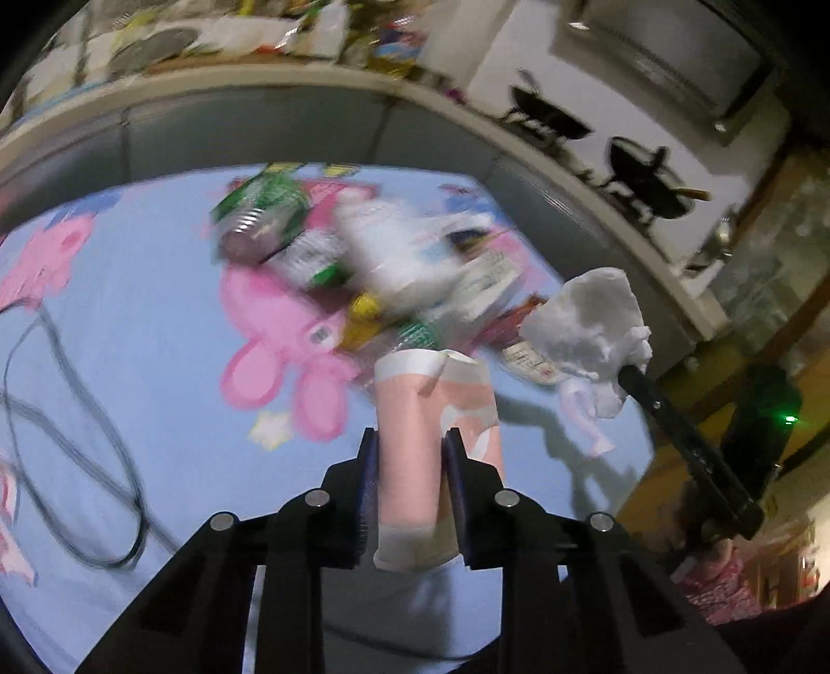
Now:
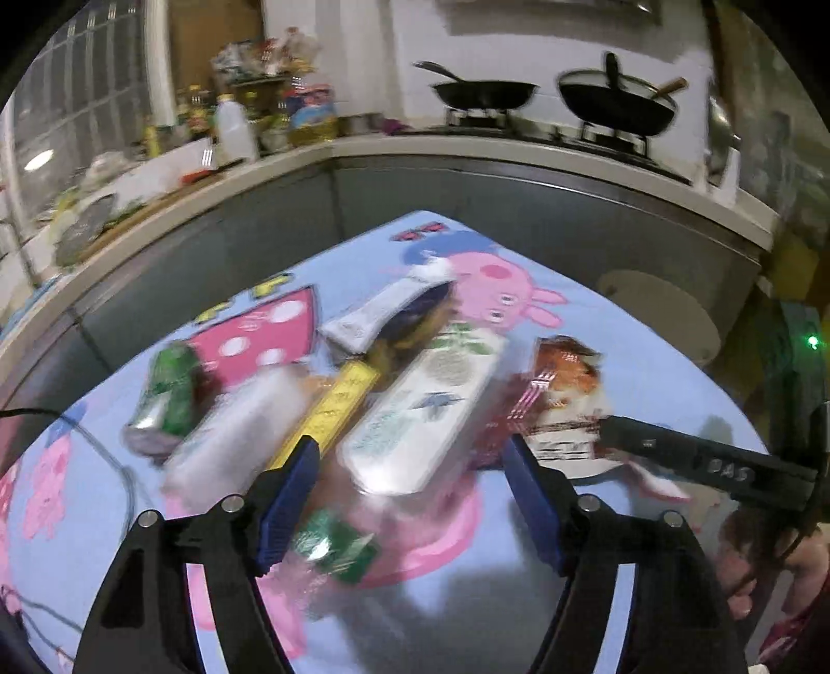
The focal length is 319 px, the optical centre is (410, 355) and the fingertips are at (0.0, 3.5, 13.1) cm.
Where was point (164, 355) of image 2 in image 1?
[278, 179]
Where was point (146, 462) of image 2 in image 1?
[212, 260]
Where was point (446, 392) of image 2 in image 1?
[493, 277]
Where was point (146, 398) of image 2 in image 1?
[251, 207]
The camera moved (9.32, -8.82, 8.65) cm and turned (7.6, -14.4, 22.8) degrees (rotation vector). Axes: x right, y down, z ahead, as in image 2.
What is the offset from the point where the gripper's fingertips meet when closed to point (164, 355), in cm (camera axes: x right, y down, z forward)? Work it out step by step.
Same point in image 1: (278, 179)
Lens distortion: too large to triangulate
Depth ≈ 21.6 cm
Right of the camera ≈ -21.4 cm
Down from the camera ≈ -0.1 cm
From the fingertips = (right, down, depth) - fingertips = (-21.4, -0.1, 21.6) - (0.0, 3.5, 13.1) = (-21.4, -3.6, 8.5) cm
Between the fingers? no
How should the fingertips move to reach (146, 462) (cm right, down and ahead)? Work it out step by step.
Same point in image 1: (212, 260)
Lens distortion: too large to triangulate
Depth ≈ 20.4 cm
Right of the camera ≈ -24.3 cm
Down from the camera ≈ 9.8 cm
From the fingertips = (right, down, depth) - fingertips = (-24.3, 9.8, 20.4) - (0.0, 3.5, 13.1) = (-24.3, 6.3, 7.3) cm
Between the fingers? no
